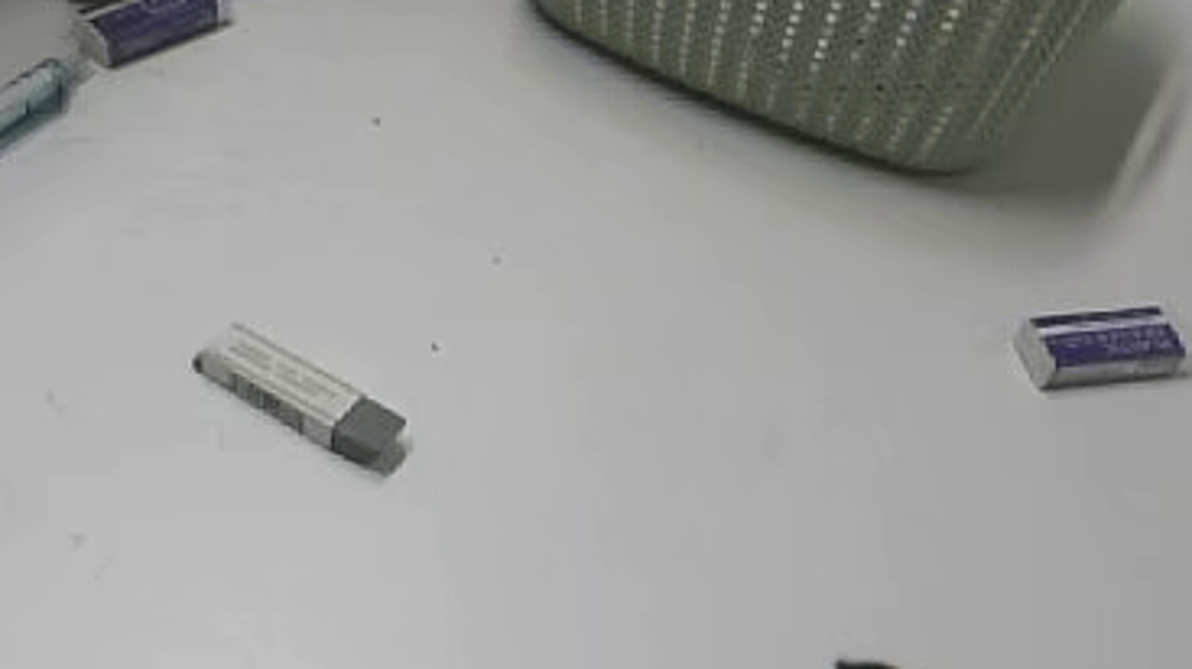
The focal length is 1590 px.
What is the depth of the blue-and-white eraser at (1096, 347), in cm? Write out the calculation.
True size ≈ 4.7 cm
Endpoints: (1022, 354), (1184, 339)
Apparent size = √((1184 - 1022)² + (354 - 339)²) = 163 px
Distance = focal length × true size / apparent size = 1590 × 4.7 / 163 = 45.8 cm
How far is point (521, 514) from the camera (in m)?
0.414
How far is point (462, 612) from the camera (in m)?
0.393
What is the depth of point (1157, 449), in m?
0.447
